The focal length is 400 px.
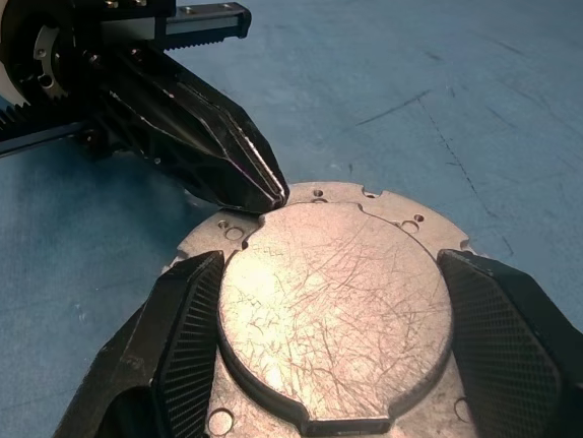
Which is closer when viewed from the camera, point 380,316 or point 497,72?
point 380,316

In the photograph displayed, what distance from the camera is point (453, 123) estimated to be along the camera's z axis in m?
0.220

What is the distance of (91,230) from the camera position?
0.154 metres

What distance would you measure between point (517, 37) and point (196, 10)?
0.267 meters

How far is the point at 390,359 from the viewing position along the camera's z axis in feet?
0.276

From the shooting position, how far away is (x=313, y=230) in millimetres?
107

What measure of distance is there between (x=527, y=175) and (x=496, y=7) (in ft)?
0.723

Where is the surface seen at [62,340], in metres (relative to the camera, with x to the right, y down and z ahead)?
(-0.073, 0.039, 0.126)

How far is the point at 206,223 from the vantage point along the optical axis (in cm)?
11.4

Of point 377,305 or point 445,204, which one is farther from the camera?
point 445,204

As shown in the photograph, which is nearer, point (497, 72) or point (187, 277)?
point (187, 277)

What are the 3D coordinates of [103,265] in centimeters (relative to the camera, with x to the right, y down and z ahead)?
(-6.9, 1.7, 14.4)

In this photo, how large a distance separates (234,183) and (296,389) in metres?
0.061

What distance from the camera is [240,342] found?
0.280 ft

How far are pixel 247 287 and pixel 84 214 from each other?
9.7 cm

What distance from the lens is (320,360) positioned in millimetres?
83

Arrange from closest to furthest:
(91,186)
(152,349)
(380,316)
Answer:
(152,349), (380,316), (91,186)

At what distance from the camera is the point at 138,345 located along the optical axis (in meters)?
0.065

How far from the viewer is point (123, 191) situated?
16.7cm

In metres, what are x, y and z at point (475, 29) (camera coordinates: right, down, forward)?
(0.141, -0.144, 0.305)

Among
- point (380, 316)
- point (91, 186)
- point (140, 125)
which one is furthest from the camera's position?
point (91, 186)

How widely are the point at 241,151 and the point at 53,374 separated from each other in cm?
8.8
